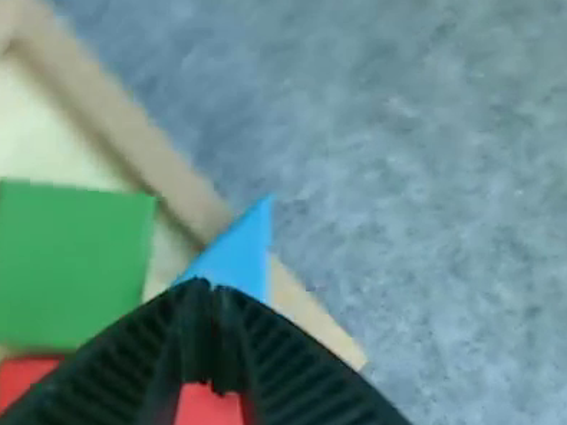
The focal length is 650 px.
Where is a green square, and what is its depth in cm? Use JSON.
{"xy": [62, 260], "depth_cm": 14.3}
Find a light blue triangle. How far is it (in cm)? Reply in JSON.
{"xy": [237, 246], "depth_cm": 14.0}
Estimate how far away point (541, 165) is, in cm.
17.3
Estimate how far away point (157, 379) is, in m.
0.097
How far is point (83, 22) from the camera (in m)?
0.159
